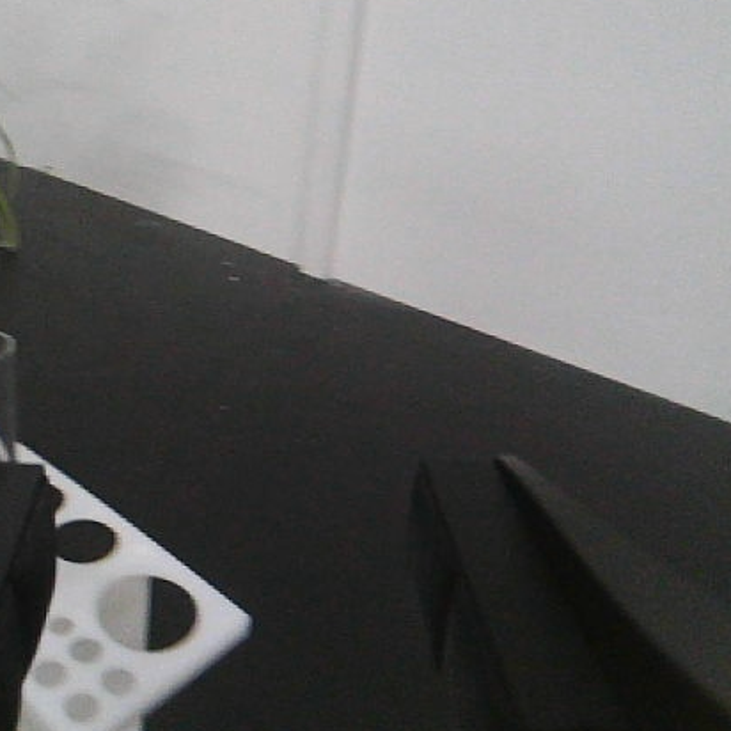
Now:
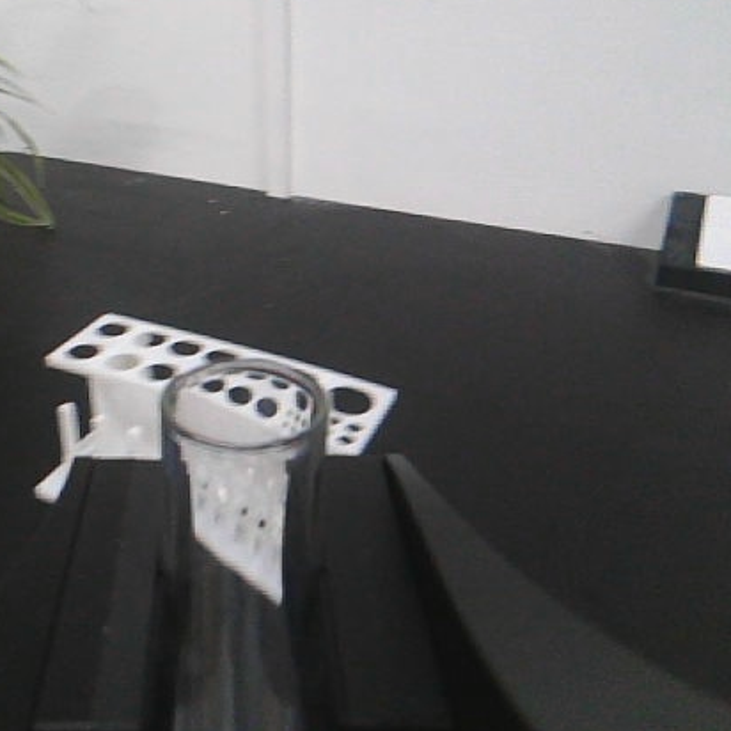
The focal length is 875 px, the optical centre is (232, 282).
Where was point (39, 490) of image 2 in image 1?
out of view
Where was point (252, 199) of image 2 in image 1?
[278, 272]
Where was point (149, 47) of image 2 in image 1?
[195, 63]
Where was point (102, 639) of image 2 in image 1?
on the gripper
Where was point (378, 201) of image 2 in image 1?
[438, 307]
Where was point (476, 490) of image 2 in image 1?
out of view
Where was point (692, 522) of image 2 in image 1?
out of view
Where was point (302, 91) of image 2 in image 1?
[364, 144]
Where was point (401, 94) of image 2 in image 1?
[492, 167]
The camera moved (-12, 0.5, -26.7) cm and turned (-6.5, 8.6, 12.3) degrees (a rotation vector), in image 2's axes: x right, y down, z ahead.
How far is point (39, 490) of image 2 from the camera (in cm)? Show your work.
Match in image 1: out of view, so can't triangulate
Depth ~ 61.2 cm
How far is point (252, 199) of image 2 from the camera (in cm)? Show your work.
Match in image 1: (278, 272)
Lens distortion: small
Without the rotation = (278, 272) rotated by (6.5, -8.6, -12.3) degrees = (133, 177)
Shift in x = 133 - 252 = -119 px
Pixels from centre = 133 - 232 = -99 px
Depth = (focal length * move right - pixels from centre * move ahead) / shift = (875 * (-12) - (-99) * (-26.7)) / (-119) = (-10500 - 2643.3) / (-119) = -13143.3 / (-119) = 110.4 cm
